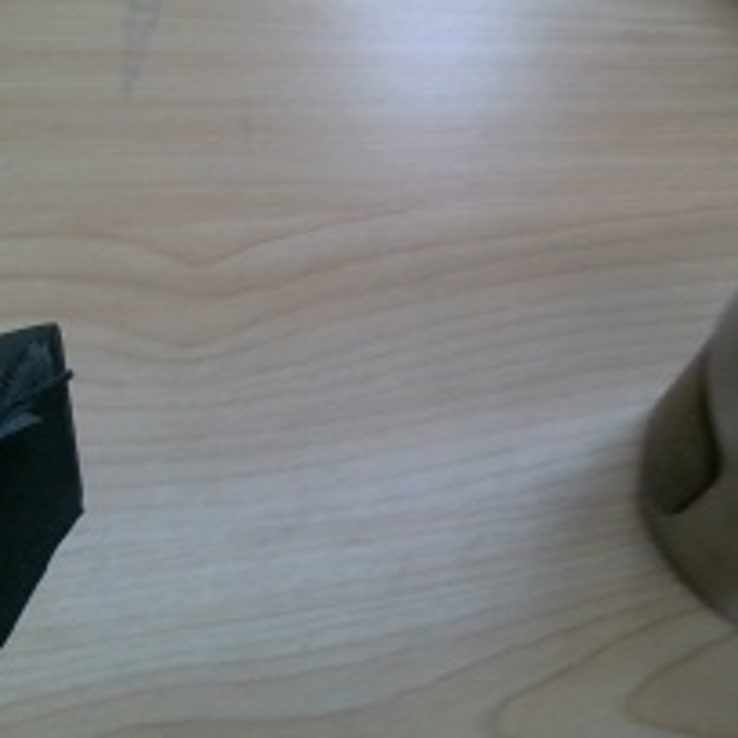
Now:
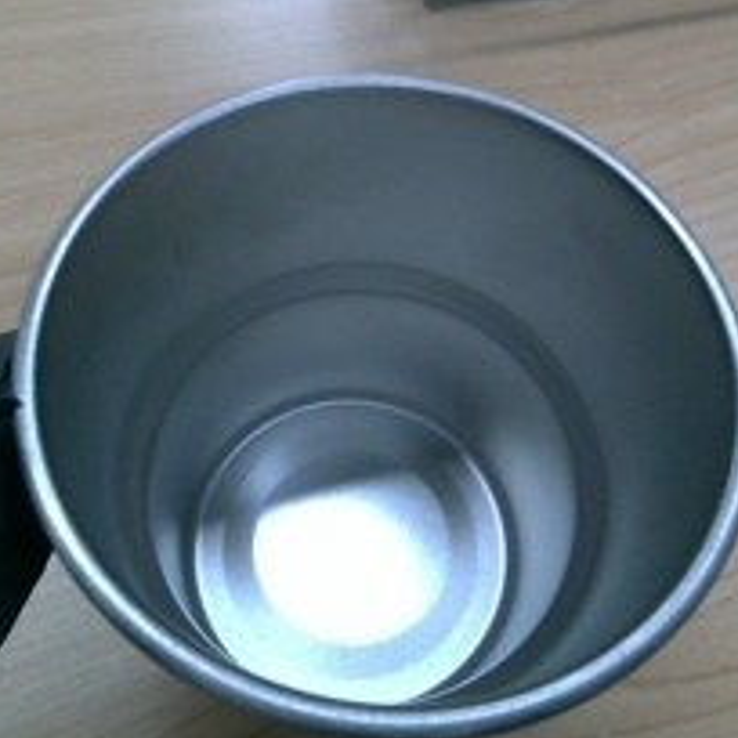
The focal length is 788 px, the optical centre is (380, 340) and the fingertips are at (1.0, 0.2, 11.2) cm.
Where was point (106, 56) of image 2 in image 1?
[519, 74]
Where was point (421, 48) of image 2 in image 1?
out of view
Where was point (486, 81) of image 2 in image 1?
out of view
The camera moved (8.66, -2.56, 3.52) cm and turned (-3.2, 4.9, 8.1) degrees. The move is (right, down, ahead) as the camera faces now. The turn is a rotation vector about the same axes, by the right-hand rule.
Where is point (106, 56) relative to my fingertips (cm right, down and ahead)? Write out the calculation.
Match in image 1: (519, 74)
Lens distortion: small
With the camera's turn undone = (519, 74) rotated by (3.2, -4.9, -8.1) degrees = (411, 14)
Parallax in x = 411 − 106 = 305 px
Pixels from centre = 411 − 380 = 31 px
Depth = (focal length × move right − pixels from centre × move ahead) ÷ parallax = (788 × 8.66 − 31 × 3.52) ÷ 305 = (6824.08 − 109.12) ÷ 305 = 6714.96 ÷ 305 = 22.0 cm
Right of the camera = (x − centre x) × depth ÷ focal length = (106 − 380) × 22.0 ÷ 788 = -7.6 cm
Down from the camera = (y − centre y) × depth ÷ focal length = (56 − 340) × 22.0 ÷ 788 = -7.9 cm
Offset = (right, down, depth) − fingertips = (-7.6, -7.9, 22.0) − (1.0, 0.2, 11.2) = (-8.6, -8.1, 10.8) cm
If I closed now, would that point be between the fingertips? no
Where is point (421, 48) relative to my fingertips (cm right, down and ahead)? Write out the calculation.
Match in image 1: out of view, so can't triangulate
Estimated depth ≈ 23.1 cm
Right of the camera = (x − centre x) × depth ÷ focal length = (421 − 380) × 23.1 ÷ 788 = 1.2 cm
Down from the camera = (y − centre y) × depth ÷ focal length = (48 − 340) × 23.1 ÷ 788 = -8.6 cm
Offset = (right, down, depth) − fingertips = (1.2, -8.6, 23.1) − (1.0, 0.2, 11.2) = (0.2, -8.8, 11.9) cm
If I closed now, would that point be between the fingertips? no
